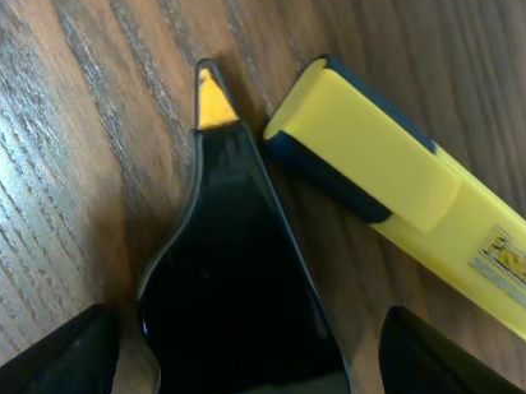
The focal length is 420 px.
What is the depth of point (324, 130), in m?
0.08
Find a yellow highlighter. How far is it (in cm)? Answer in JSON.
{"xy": [340, 137], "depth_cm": 8.4}
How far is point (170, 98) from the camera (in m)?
0.09
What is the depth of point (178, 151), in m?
0.09
